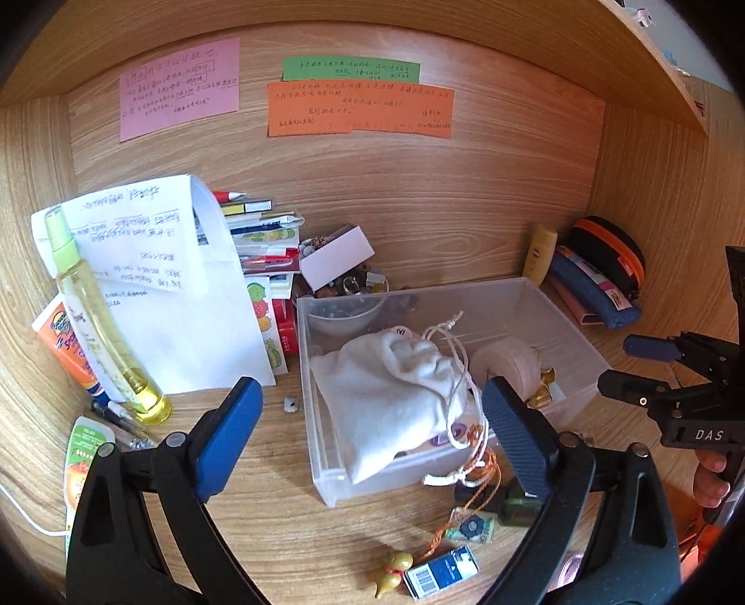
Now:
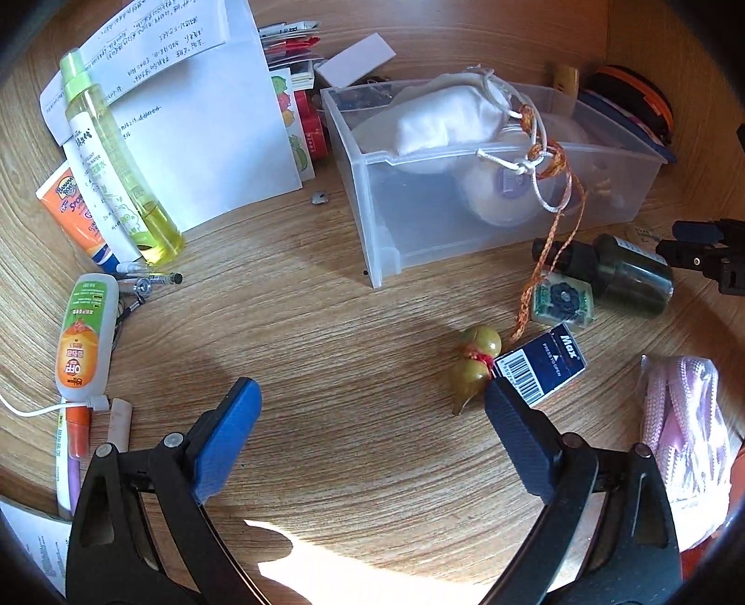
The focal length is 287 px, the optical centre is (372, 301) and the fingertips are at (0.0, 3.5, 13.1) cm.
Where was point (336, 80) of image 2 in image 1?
[316, 280]
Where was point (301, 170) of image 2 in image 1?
[275, 367]
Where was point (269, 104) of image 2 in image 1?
[248, 320]
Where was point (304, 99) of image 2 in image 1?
[282, 305]
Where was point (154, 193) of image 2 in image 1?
[141, 361]
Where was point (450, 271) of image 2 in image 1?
[388, 498]
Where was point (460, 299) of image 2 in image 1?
[392, 521]
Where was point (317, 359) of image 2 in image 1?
[287, 551]
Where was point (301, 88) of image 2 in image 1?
[279, 297]
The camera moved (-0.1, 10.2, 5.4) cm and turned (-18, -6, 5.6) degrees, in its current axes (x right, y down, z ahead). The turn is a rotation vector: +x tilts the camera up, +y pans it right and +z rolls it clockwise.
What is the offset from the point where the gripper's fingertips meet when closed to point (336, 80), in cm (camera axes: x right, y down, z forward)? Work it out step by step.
Match in image 1: (316, 280)
Lens distortion: too large to triangulate
Estimated depth: about 20.6 cm
Right of the camera: about -3.3 cm
Down from the camera: about -20.4 cm
From the fingertips = (right, down, depth) - fingertips = (-3.3, -20.4, 20.6) - (0.0, 3.5, 13.1) = (-3.3, -23.9, 7.5) cm
Would the fingertips close on that exact spot? no
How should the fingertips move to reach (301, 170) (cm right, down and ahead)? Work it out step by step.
Match in image 1: (275, 367)
Lens distortion: too large to triangulate
Estimated depth: about 23.3 cm
Right of the camera: about -6.4 cm
Down from the camera: about -11.8 cm
From the fingertips = (right, down, depth) - fingertips = (-6.4, -11.8, 23.3) - (0.0, 3.5, 13.1) = (-6.4, -15.3, 10.2) cm
Would the fingertips close on that exact spot? no
